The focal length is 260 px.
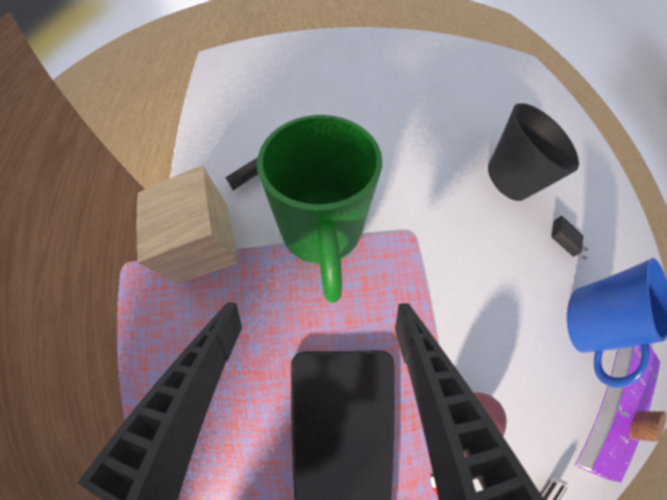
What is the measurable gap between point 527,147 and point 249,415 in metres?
0.301

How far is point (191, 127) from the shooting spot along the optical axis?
9.89 inches

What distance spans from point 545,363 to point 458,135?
0.254 meters

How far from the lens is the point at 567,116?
311 mm

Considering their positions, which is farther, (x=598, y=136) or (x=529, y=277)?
(x=598, y=136)

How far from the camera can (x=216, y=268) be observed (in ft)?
0.626

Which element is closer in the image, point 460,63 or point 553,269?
point 553,269

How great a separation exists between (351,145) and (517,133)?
149mm

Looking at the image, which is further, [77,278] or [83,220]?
[83,220]

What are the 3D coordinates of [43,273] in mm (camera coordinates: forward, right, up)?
(232, -455, -37)

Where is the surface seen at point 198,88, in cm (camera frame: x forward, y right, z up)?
(27.9, -18.3, 22.0)

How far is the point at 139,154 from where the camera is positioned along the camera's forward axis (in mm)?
1192

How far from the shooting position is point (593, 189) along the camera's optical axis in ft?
0.824

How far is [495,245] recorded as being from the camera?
21.2cm

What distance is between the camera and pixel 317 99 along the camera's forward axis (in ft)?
0.876

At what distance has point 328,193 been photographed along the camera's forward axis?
0.217m

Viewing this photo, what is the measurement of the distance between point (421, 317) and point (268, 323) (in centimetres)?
11.4
